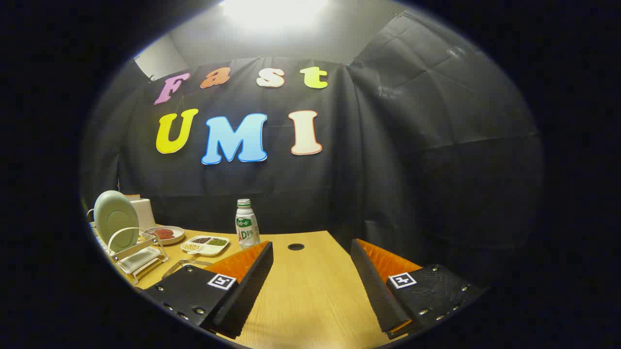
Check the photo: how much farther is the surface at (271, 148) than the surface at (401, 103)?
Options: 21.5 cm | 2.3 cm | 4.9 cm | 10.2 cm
21.5 cm
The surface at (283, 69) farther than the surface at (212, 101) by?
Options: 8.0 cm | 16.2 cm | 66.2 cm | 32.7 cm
16.2 cm
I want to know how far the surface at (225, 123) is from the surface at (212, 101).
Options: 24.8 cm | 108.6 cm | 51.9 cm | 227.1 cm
24.8 cm
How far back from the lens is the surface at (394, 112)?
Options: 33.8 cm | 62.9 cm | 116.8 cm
62.9 cm
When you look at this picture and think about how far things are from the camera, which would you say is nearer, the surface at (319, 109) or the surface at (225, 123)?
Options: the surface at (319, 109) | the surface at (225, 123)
the surface at (225, 123)
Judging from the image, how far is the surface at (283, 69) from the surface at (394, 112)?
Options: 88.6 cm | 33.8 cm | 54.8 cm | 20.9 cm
88.6 cm
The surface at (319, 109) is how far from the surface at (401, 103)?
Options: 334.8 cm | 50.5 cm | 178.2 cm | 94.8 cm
50.5 cm
